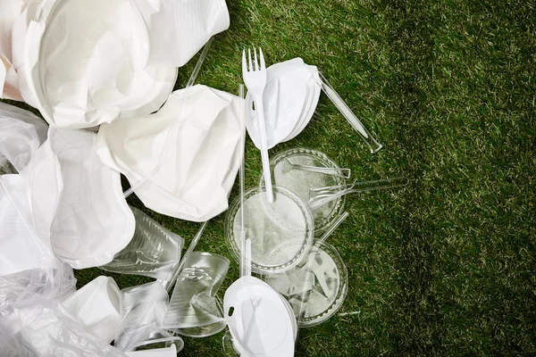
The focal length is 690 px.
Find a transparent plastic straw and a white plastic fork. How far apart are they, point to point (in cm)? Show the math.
Transparent plastic straw: at (242, 184), depth ≈ 75.0 cm
White plastic fork: at (256, 93), depth ≈ 72.7 cm
Difference in the image plane ≈ 9.7 cm
Depth difference = 75.0 - 72.7 = 2.3 cm
Straight-line distance = sqrt(difference in the image plane^2 + depth difference^2) = sqrt(9.7^2 + 2.3^2) = 10.0 cm
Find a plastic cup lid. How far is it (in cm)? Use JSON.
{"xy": [271, 228], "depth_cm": 75.4}
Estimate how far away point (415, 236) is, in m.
0.77
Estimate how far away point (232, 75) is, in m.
0.77
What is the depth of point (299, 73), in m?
0.75
